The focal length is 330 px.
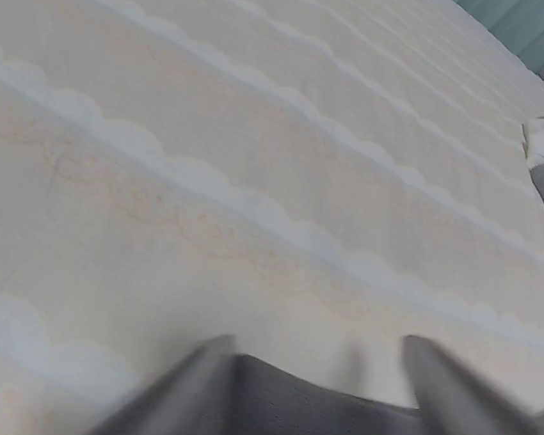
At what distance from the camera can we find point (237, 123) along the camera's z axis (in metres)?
0.152

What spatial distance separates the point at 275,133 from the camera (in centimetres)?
16.0

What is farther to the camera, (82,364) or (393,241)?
(393,241)

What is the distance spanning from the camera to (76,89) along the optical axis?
123 mm

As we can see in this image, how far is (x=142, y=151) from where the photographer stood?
12.5 centimetres

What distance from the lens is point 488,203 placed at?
22.3cm

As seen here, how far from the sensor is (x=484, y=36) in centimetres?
71.8

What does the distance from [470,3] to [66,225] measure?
1.566 meters

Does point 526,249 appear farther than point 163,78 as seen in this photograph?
Yes

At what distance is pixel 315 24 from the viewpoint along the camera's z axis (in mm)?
239

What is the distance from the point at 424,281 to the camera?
0.154 metres

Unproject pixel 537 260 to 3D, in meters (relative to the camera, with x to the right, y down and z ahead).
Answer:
(0.213, 0.041, 0.218)

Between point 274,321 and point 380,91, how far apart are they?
0.192 metres

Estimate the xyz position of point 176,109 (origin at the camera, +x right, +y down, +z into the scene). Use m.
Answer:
(-0.043, -0.047, 0.141)

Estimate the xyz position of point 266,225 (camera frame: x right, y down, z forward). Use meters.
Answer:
(-0.002, 0.003, 0.133)

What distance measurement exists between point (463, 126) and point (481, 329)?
20.4cm

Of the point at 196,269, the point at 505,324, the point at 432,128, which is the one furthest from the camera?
the point at 432,128

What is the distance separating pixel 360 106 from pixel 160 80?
0.420 feet

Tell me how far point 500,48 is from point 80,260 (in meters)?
1.124

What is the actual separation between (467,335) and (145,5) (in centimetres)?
25.3

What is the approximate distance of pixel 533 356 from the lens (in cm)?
16.3

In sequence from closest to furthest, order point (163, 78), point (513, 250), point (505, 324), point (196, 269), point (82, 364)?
point (82, 364) → point (196, 269) → point (163, 78) → point (505, 324) → point (513, 250)

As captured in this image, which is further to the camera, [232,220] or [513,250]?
[513,250]
